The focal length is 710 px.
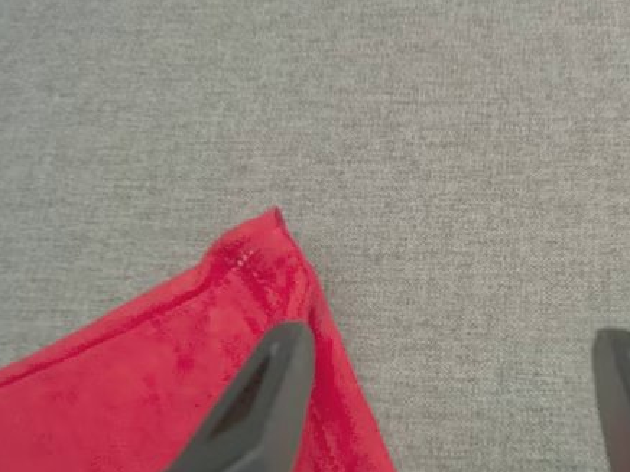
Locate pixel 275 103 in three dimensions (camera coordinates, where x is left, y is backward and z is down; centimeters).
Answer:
(1.1, -21.8, -3.9)

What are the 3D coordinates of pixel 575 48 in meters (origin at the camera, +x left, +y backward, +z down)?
(-0.077, -0.204, -0.056)

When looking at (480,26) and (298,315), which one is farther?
(480,26)

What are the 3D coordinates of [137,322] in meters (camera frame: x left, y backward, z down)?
(0.045, -0.192, 0.023)

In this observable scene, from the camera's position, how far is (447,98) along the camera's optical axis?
0.20 meters

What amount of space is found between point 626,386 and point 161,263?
0.456ft

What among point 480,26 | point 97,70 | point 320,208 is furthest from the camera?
point 97,70

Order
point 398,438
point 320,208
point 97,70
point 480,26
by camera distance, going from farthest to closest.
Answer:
point 97,70
point 480,26
point 320,208
point 398,438

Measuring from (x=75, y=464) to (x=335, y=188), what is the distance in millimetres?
95

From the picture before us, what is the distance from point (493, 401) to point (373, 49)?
116 millimetres

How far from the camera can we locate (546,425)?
15.5 cm

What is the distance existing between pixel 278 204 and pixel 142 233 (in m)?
0.04

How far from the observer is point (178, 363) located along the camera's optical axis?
182 millimetres

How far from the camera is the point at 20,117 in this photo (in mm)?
239

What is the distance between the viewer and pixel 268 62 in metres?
0.23

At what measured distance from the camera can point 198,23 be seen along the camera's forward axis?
244 millimetres

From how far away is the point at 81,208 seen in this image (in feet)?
0.71

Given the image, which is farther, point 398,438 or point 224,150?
point 224,150

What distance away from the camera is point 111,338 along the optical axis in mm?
190

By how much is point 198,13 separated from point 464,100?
0.321 ft

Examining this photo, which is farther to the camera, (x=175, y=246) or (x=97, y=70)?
(x=97, y=70)

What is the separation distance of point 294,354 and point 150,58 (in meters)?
0.17

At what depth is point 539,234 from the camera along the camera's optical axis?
17.7 cm
